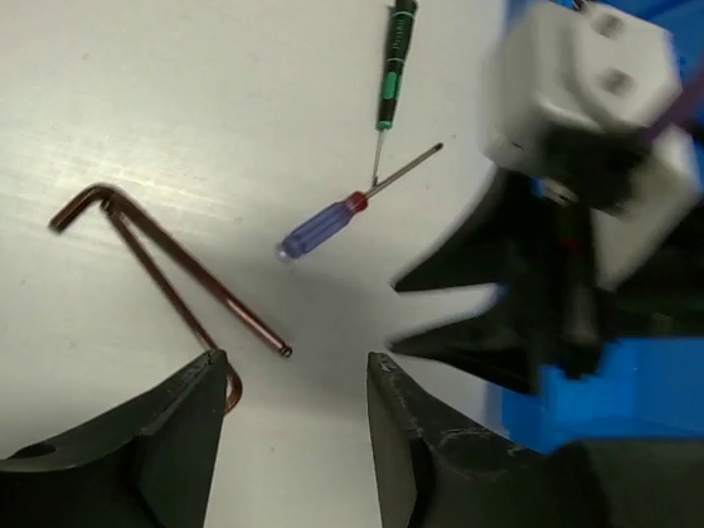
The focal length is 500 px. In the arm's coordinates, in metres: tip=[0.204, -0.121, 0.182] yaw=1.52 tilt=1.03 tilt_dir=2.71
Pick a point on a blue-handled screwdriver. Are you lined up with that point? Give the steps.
Blue-handled screwdriver: at (331, 219)
Going straight down, the gripper lands at: (159, 343)
Gap right in the image ≈ 0.112 m
Gap up in the image ≈ 0.083 m
Image right, in the arm's axes = (cos(yaw), sin(yaw)) = (cos(1.52), sin(1.52)) = (0.051, 0.999)
Image up, in the arm's axes = (-sin(yaw), cos(yaw)) = (-0.999, 0.051)
Move = gap right · image right + gap up · image up = 0.112 · (0.051, 0.999) + 0.083 · (-0.999, 0.051) = (-0.077, 0.116) m
Target = tip + move = (0.204, -0.121) + (-0.077, 0.116) = (0.127, -0.005) m
Length of the move = √((-0.077)² + 0.116²) = 0.139 m
Lined up (within 0.02 m)? 0.139 ≥ 0.02, so no
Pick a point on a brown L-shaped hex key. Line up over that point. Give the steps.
Brown L-shaped hex key: at (119, 207)
Going straight down, the gripper lands at: (159, 343)
Gap right in the image ≈ -0.025 m
Gap up in the image ≈ 0.078 m
Image right, in the arm's axes = (cos(yaw), sin(yaw)) = (cos(1.52), sin(1.52)) = (0.051, 0.999)
Image up, in the arm's axes = (-sin(yaw), cos(yaw)) = (-0.999, 0.051)
Move = gap right · image right + gap up · image up = -0.025 · (0.051, 0.999) + 0.078 · (-0.999, 0.051) = (-0.079, -0.021) m
Target = tip + move = (0.204, -0.121) + (-0.079, -0.021) = (0.125, -0.142) m
Length of the move = √((-0.079)² + (-0.021)²) = 0.082 m
Lined up already (within 0.02 m)? 0.082 ≥ 0.02, so no
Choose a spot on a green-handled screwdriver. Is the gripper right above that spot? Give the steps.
Green-handled screwdriver: at (402, 19)
Going straight down, the gripper lands at: (159, 343)
Gap right in the image ≈ 0.166 m
Gap up in the image ≈ 0.237 m
Image right, in the arm's axes = (cos(yaw), sin(yaw)) = (cos(1.52), sin(1.52)) = (0.051, 0.999)
Image up, in the arm's axes = (-sin(yaw), cos(yaw)) = (-0.999, 0.051)
Move = gap right · image right + gap up · image up = 0.166 · (0.051, 0.999) + 0.237 · (-0.999, 0.051) = (-0.228, 0.178) m
Target = tip + move = (0.204, -0.121) + (-0.228, 0.178) = (-0.024, 0.057) m
Length of the move = √((-0.228)² + 0.178²) = 0.289 m
Lined up (within 0.02 m)? 0.289 ≥ 0.02, so no
